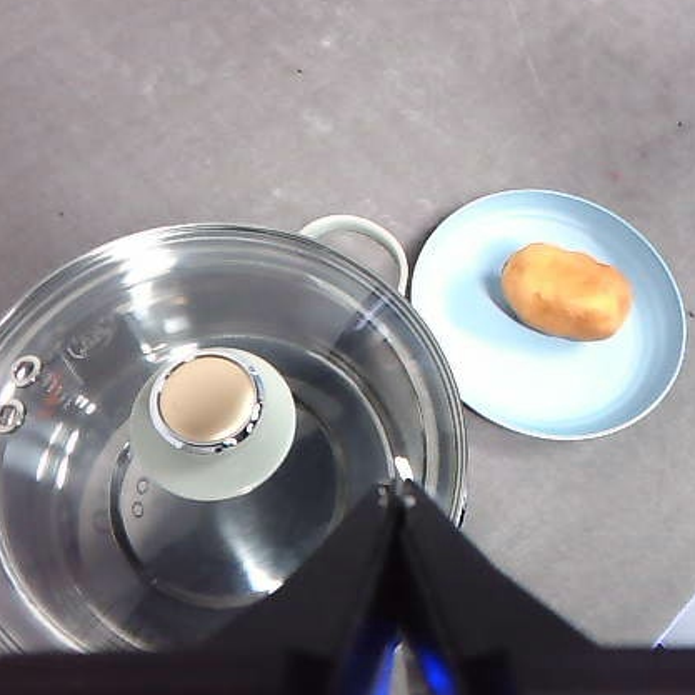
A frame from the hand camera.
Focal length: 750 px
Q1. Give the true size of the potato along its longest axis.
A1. Around 9.0 centimetres

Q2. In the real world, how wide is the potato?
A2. Around 6.0 centimetres

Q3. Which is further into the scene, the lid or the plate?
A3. The plate

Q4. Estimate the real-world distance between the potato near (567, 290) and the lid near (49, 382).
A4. Around 32.3 centimetres

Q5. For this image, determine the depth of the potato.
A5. Around 51.2 centimetres

